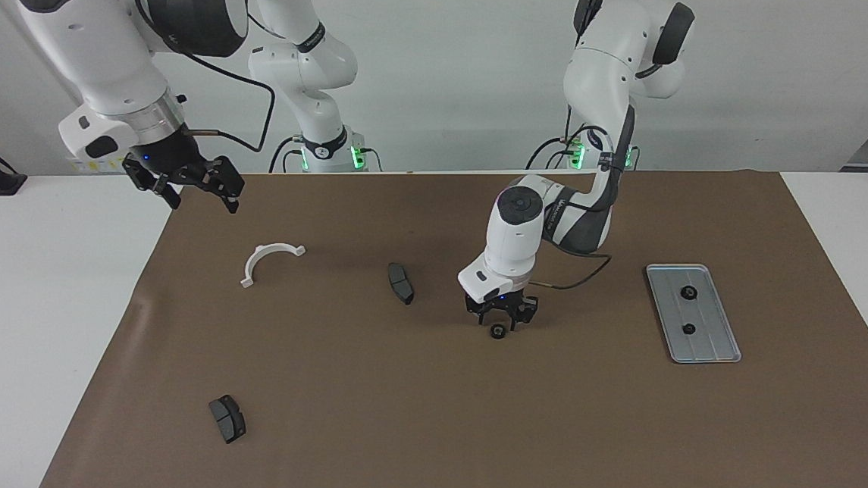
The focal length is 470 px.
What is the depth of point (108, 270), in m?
1.037
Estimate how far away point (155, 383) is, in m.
0.889
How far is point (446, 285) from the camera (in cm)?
103.8
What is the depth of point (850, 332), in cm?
99.0
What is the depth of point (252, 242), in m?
1.094
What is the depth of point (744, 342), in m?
0.966
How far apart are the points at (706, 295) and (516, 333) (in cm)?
43.3
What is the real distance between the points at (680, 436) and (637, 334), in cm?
20.8
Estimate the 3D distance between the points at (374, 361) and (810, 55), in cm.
189.2
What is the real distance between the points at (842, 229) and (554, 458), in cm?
94.8
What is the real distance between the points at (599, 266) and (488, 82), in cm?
99.4
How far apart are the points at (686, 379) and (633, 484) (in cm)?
23.7
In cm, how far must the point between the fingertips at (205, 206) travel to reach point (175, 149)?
14.8
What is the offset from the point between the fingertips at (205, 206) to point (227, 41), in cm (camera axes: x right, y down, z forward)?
12.8, -17.6, -17.6
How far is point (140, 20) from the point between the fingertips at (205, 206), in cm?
28.2
